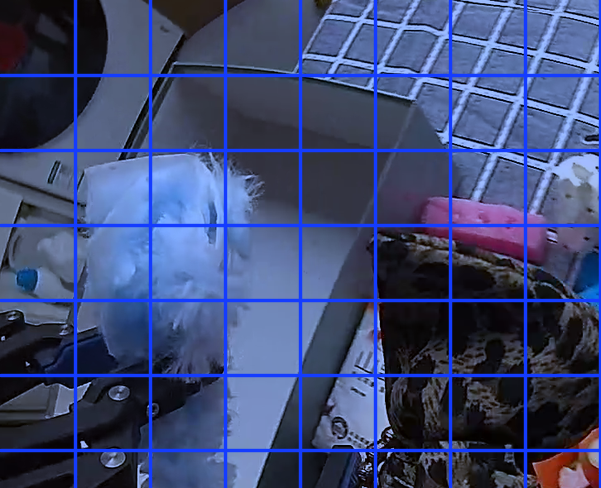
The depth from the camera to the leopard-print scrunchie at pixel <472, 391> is 0.084 m.
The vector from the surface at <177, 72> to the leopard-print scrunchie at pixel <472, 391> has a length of 0.347 m.
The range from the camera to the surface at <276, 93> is 0.346 m.
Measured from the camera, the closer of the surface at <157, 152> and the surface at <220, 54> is the surface at <157, 152>.
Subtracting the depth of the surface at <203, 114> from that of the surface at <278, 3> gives 0.953 m.
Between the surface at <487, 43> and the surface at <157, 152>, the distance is 0.262 m.
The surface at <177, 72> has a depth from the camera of 0.367 m.
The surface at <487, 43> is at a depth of 0.355 m.
